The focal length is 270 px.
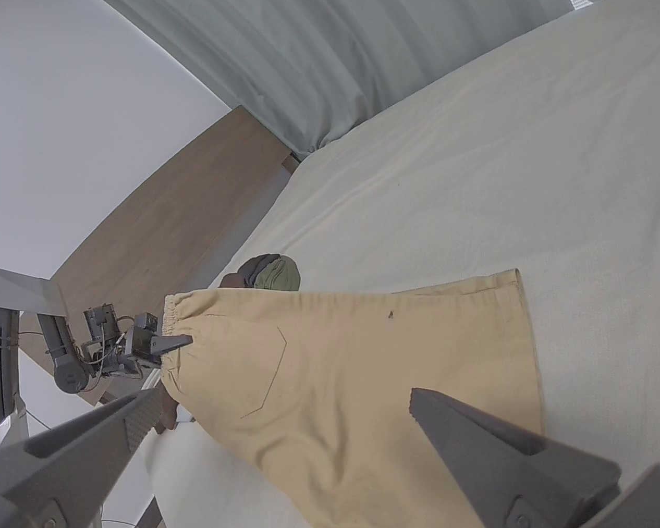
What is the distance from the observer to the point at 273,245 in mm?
792

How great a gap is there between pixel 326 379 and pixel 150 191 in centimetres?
103.8

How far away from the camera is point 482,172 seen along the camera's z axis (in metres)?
0.390

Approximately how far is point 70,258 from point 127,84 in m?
0.892

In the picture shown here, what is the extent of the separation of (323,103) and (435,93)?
57.0cm

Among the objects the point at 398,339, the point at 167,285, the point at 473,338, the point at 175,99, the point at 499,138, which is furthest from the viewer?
the point at 175,99

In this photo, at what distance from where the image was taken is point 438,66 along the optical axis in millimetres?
893

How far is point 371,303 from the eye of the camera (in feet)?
1.056

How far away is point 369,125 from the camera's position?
1057mm

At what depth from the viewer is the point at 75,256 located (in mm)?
693

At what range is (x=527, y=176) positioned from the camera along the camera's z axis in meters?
0.318

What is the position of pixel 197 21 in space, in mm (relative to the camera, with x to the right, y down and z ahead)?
(-593, -1190, 918)

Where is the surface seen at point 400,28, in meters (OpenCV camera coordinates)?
(0.301, -0.877, 0.818)

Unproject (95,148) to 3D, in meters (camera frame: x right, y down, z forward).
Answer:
(-0.950, -0.482, 0.796)

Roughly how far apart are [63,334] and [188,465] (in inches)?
12.07

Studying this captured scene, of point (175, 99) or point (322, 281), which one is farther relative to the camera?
point (175, 99)

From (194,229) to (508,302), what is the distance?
107.2 centimetres

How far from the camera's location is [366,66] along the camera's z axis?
1000mm

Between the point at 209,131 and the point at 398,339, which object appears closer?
the point at 398,339

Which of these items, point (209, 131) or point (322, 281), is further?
point (209, 131)

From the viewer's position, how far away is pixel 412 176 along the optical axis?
20.84 inches

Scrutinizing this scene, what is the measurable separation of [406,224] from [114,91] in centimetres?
139.6

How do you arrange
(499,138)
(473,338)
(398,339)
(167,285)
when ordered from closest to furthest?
(473,338) < (398,339) < (499,138) < (167,285)
